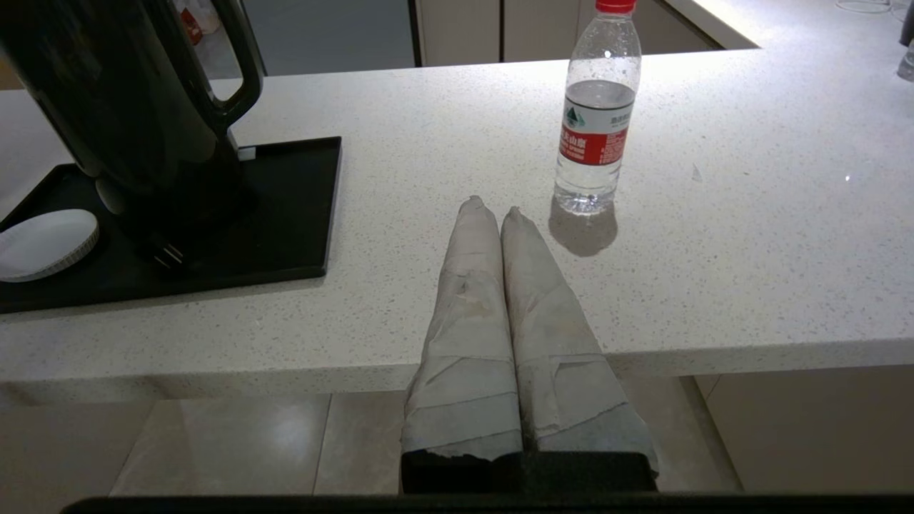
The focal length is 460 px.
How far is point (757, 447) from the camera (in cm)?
93.4
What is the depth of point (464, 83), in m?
0.735
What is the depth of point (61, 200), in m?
0.532
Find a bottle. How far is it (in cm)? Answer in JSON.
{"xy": [596, 121], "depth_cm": 41.1}
